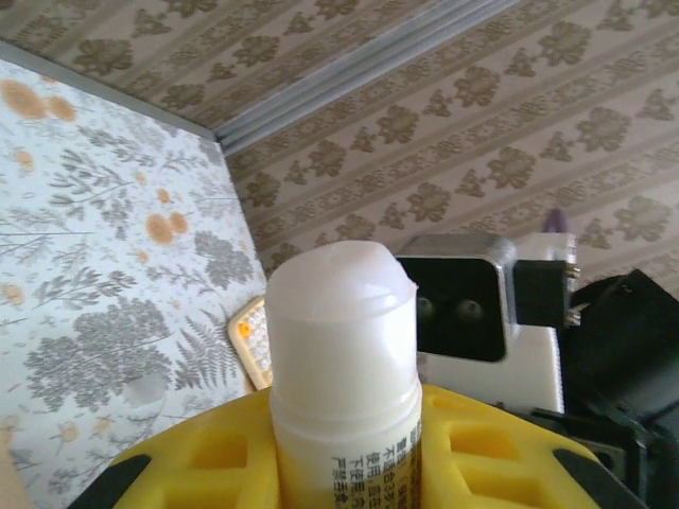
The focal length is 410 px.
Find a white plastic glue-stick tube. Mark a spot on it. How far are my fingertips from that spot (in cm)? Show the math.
Where the fingertips would meet: at (351, 406), depth ≈ 9.4 cm
White plastic glue-stick tube: at (345, 400), depth ≈ 5.5 cm
Forward = object depth − fingertip depth = 5.5 − 9.4 = -3.9 cm
Right of the fingertips ≈ -0.2 cm
Down from the fingertips ≈ -1.5 cm
Distance = √(forward² + right² + down²) = √((-3.9)² + (-0.2)² + (-1.5)²) = 4.2 cm
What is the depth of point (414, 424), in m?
0.06
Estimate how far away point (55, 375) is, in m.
0.33
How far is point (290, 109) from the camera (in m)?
0.74
